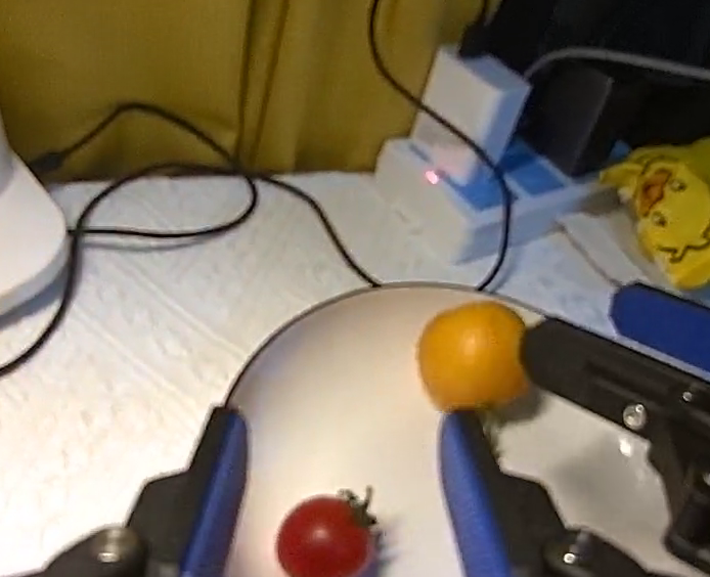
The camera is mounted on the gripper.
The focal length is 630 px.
> 60cm: is the surface at [313, 247] farther than that from the camera?
no
> Depth estimate for the surface at [248, 316], please. Answer in centimetres. No need to be exact. Tell me briefly.
Roughly 25cm.
> What depth does the camera see the surface at [427, 128] at (centimetres)? No need to be exact. Answer in a sentence.
That's 31cm.
> What's the front-to-back distance from the surface at [175, 533] to the surface at [523, 38], relative to the camera (centimetres)? No need to be exact. Answer in a sentence.
It's 27cm farther away.
> Relative to the camera, is the surface at [209, 337] nearer than the surface at [291, 90]?
yes
> How far is the surface at [175, 533] from the surface at [291, 90] (centimetres)? No need to be exact. Tell me briefly.
approx 25cm
> Kindly provide the distance between the surface at [313, 247] and the surface at [523, 38]. Answer in centimetres. No need to be exact. Tell me briefly.
approx 19cm
> Now find how far the surface at [427, 128] is from the surface at [209, 337]. Answer in centimetres. No need to be exact. Answer in a sentence.
They're about 16cm apart.
